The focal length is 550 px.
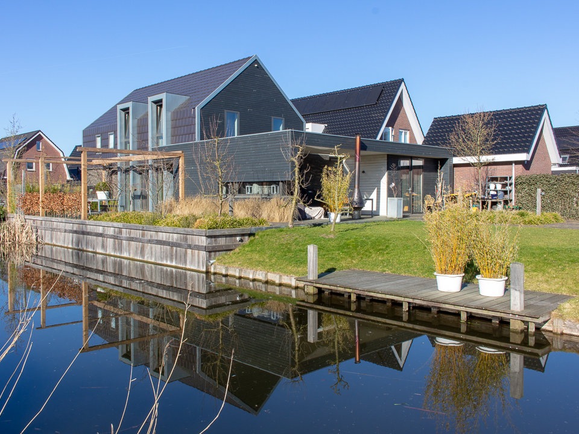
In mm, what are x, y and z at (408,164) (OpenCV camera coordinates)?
(5180, -2270, 23859)

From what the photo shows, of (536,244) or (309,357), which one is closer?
(309,357)

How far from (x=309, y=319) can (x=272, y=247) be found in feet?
14.3

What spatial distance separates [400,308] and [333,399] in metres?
3.93

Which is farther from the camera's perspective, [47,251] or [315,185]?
[315,185]

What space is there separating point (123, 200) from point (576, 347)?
22837mm

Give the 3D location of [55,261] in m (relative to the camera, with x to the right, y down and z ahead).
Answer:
(-6.53, 1.25, 15.29)

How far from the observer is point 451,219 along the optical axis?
8477 millimetres

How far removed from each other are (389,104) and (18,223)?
57.0ft

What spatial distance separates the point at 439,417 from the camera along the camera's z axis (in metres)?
4.96

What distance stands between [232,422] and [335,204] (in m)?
9.34

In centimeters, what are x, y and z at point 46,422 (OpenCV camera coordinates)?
(-219, 185, 493)

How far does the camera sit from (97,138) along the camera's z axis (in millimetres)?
32656

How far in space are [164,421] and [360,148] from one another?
1612cm

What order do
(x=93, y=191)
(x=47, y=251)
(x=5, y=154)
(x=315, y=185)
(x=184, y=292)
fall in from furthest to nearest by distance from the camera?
1. (x=5, y=154)
2. (x=93, y=191)
3. (x=315, y=185)
4. (x=47, y=251)
5. (x=184, y=292)

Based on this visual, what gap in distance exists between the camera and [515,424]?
479 cm

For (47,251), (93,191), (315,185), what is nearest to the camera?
(47,251)

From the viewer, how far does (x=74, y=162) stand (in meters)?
20.8

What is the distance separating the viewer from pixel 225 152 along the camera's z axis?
1958 cm

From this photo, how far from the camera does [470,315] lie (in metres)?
8.25

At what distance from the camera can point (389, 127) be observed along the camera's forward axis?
27.4 meters

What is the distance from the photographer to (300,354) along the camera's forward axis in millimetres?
6816

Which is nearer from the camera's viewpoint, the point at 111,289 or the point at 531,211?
the point at 111,289
